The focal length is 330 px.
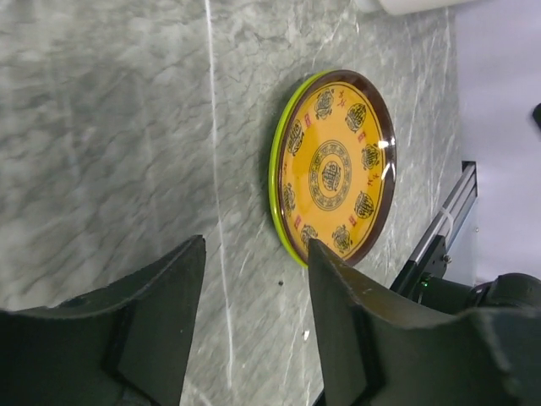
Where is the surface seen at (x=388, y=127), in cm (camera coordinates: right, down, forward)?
(10.4, -6.8, 28.7)

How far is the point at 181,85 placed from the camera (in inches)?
6.73

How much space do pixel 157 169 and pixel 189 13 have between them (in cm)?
8.2

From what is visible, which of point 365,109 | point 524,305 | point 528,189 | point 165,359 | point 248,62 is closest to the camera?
point 165,359

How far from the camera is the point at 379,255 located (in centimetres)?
36.0

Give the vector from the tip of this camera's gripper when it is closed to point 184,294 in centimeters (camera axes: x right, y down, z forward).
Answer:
(-2.3, 1.3, -3.6)

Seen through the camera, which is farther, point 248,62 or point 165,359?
point 248,62

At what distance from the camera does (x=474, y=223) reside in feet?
2.073

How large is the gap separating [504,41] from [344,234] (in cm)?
41.4

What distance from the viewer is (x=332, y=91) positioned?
24.2cm

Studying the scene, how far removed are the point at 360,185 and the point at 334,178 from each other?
3.9 centimetres

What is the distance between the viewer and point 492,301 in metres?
0.353

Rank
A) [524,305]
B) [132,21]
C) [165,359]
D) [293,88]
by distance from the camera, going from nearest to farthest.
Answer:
1. [165,359]
2. [132,21]
3. [293,88]
4. [524,305]

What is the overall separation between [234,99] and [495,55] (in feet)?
1.559

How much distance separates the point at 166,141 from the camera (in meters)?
0.169

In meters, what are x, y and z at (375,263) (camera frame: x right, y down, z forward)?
(0.114, 0.063, 0.355)

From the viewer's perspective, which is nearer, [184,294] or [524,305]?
[184,294]

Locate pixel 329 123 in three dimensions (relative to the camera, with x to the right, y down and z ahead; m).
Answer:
(0.045, -0.062, 0.251)

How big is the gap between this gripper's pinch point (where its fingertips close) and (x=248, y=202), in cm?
6.8

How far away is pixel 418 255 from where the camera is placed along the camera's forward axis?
443mm

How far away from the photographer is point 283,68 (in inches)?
8.76

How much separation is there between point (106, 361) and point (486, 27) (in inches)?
23.53

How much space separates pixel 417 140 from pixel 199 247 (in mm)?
347

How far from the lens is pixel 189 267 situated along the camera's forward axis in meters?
0.119

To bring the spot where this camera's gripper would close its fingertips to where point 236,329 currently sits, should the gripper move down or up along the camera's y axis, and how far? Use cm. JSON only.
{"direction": "down", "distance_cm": 6.5}

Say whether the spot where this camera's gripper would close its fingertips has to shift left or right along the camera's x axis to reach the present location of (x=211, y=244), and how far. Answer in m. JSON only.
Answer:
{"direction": "left", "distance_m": 0.028}

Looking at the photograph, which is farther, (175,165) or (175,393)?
(175,165)
